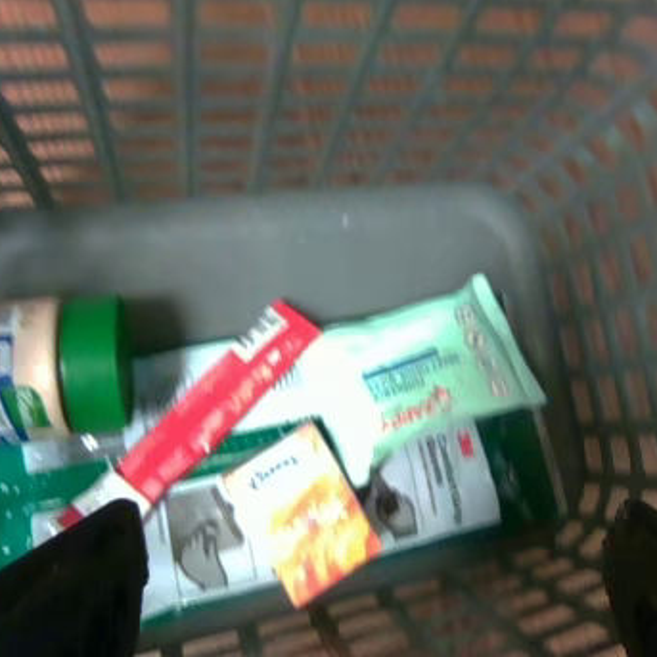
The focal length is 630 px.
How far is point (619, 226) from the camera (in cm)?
34.1
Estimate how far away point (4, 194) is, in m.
0.306
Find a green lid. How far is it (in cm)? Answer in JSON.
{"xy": [94, 353], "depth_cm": 27.0}
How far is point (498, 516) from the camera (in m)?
0.366
